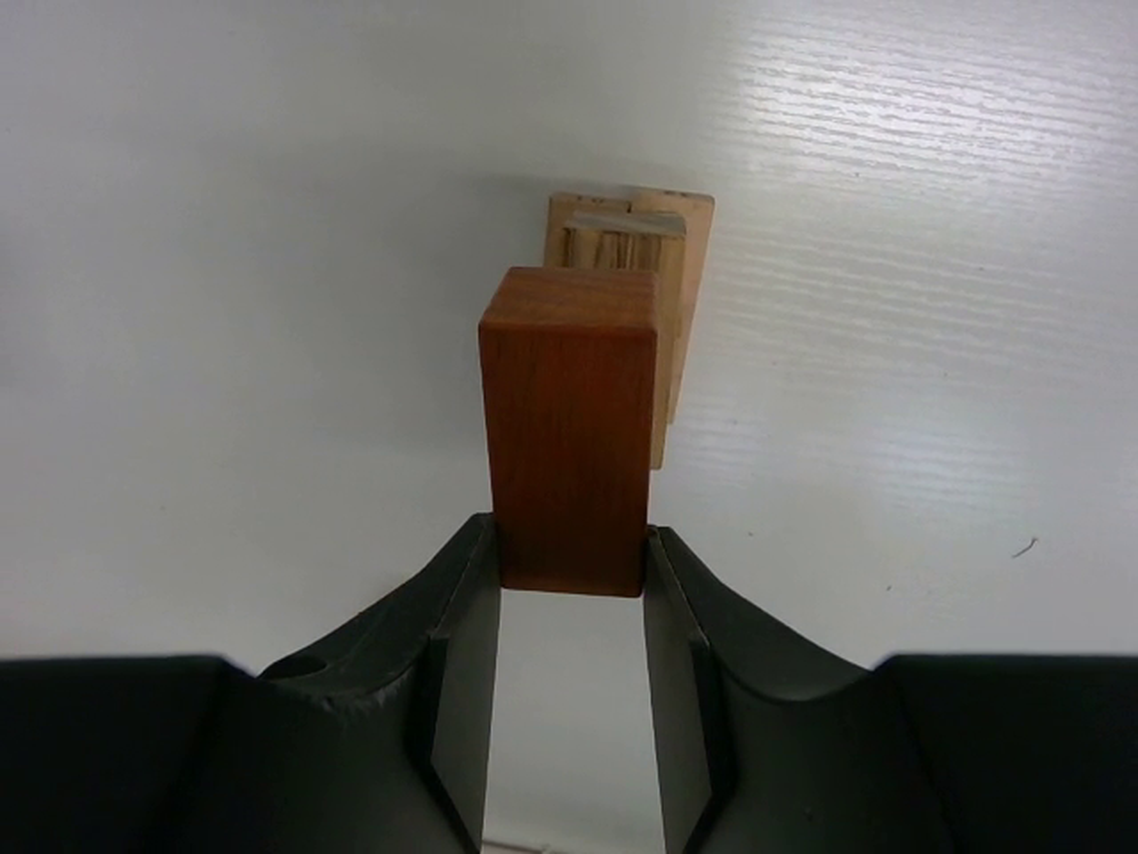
the reddish-brown rectangular block at <566, 337> actual length ... 2.5 inches
the reddish-brown rectangular block at <566, 337> span across ... 1.2 inches
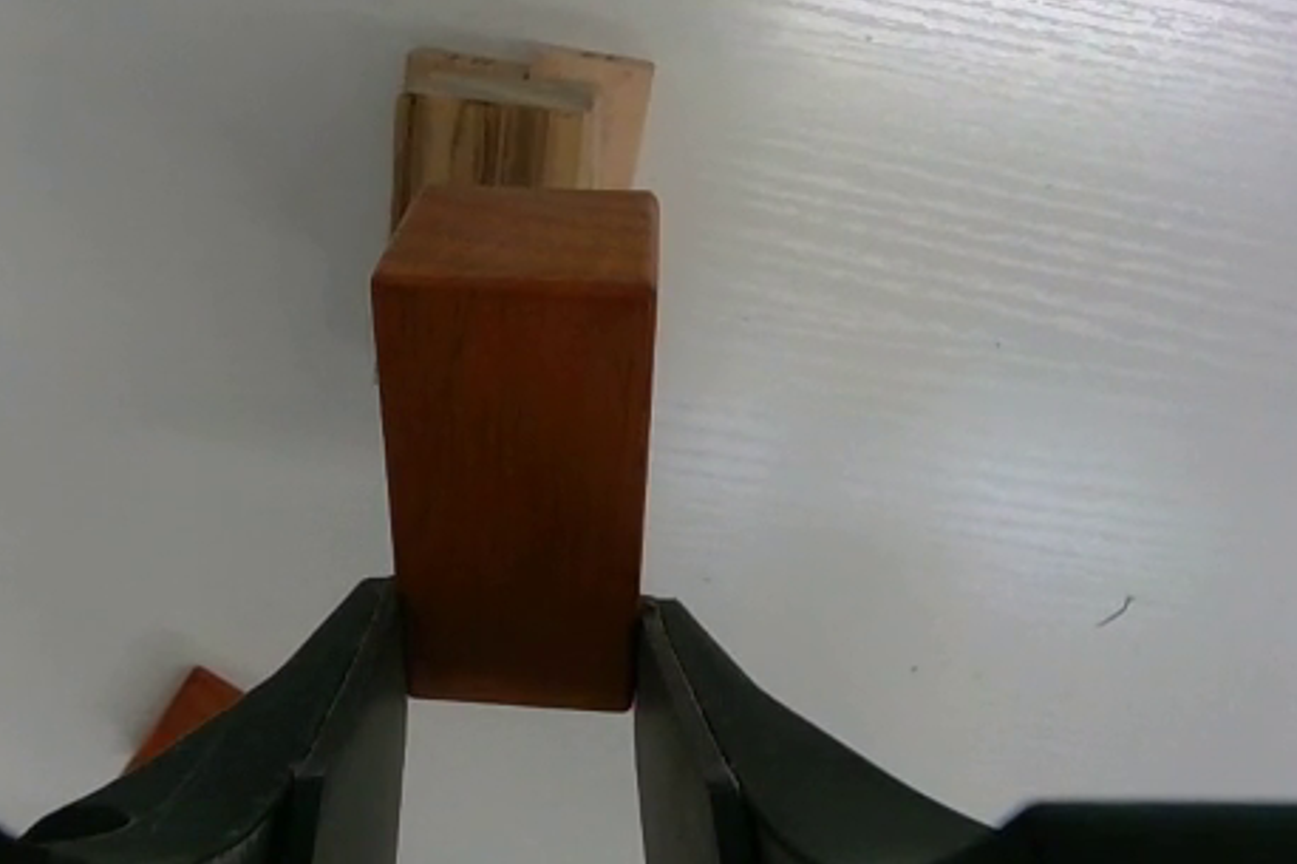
the reddish-brown block at <511, 296> actual length ... 2.5 inches
the reddish-brown block at <511, 296> span across ... 1.2 inches
